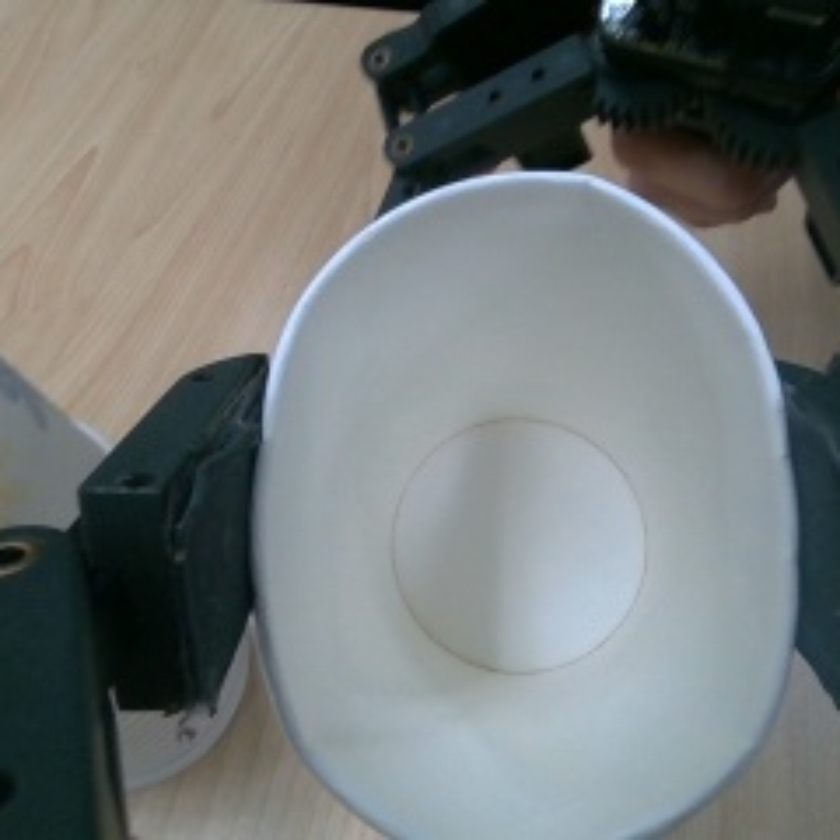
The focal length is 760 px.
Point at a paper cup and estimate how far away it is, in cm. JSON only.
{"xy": [519, 526], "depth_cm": 12.5}
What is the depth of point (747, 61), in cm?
14.5
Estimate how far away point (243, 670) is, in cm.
24.3
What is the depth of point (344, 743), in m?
0.089
